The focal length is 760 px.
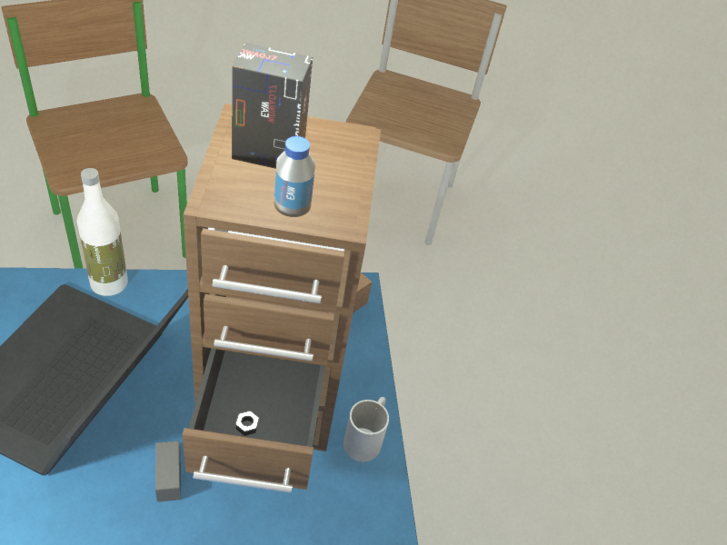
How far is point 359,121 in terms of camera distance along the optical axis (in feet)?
9.096

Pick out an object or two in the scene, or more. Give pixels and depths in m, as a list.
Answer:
- laptop [66,371]: 1.426 m
- block [167,471]: 1.285 m
- bottle [294,178]: 0.955 m

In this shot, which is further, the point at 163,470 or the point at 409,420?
the point at 409,420

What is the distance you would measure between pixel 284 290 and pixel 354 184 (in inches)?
7.11

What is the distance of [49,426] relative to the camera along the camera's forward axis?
1349 mm

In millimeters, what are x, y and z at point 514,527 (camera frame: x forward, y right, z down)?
(2297, 457, 770)

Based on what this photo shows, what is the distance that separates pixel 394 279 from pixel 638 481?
3.613ft

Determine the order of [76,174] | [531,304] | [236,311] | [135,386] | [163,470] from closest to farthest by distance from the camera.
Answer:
[236,311]
[163,470]
[135,386]
[76,174]
[531,304]

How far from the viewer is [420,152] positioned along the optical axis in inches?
107.44

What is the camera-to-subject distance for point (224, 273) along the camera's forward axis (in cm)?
101.9

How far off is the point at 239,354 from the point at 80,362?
340 mm

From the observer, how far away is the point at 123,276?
156.3 cm

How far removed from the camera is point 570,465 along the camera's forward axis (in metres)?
2.463

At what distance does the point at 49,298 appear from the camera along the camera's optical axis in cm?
153.4

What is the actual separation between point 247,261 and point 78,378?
0.591 metres

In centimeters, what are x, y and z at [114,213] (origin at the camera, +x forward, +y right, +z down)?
(145.8, -47.6, -11.2)

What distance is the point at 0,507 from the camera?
1.256m

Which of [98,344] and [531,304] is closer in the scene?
[98,344]
